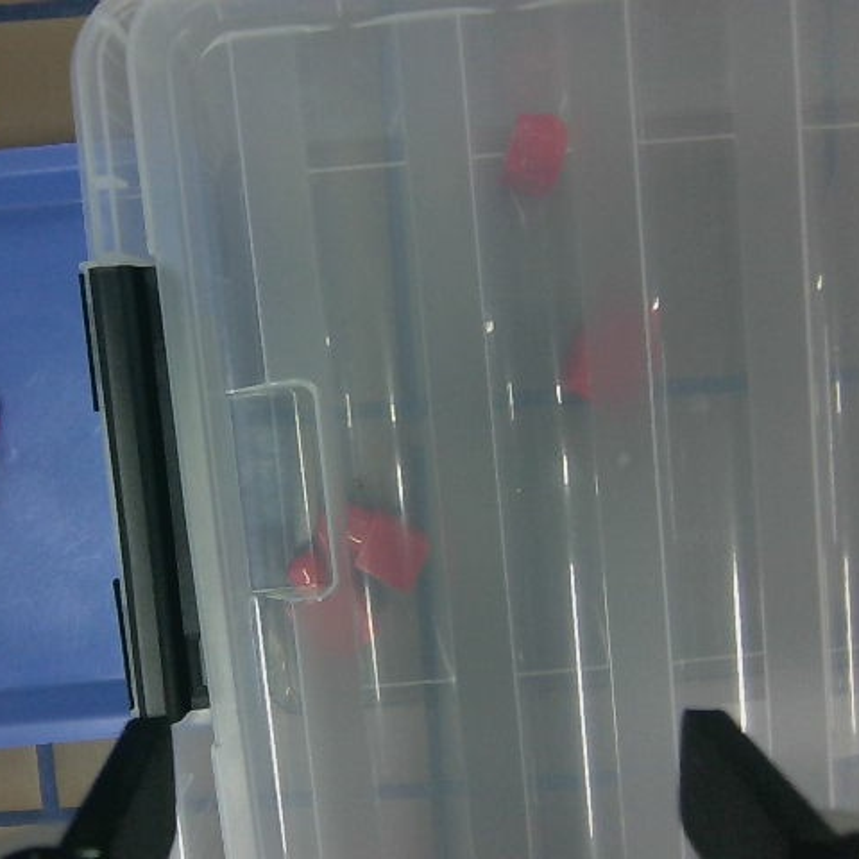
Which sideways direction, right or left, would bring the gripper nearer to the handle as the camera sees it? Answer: Left
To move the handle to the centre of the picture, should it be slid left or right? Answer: Right
